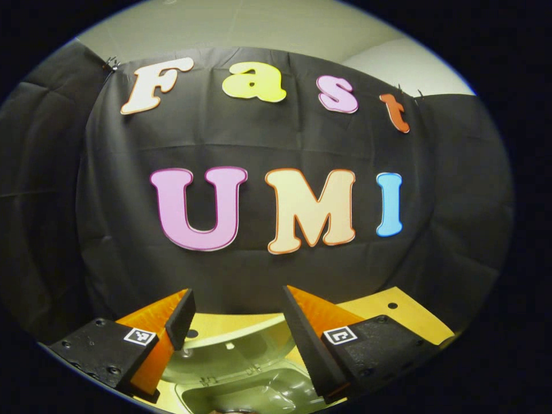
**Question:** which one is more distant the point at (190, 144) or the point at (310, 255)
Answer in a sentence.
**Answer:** My answer is the point at (310, 255).

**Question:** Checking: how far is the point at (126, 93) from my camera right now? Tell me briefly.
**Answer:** Maybe 37.3 centimeters.

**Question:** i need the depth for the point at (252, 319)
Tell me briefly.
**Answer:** Roughly 56.9 centimeters from the viewpoint.

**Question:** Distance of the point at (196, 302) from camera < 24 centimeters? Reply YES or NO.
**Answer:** NO

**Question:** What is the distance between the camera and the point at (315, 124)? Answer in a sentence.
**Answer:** It's 58.0 centimeters away.

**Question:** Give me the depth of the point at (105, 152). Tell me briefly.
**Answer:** About 38.7 centimeters.

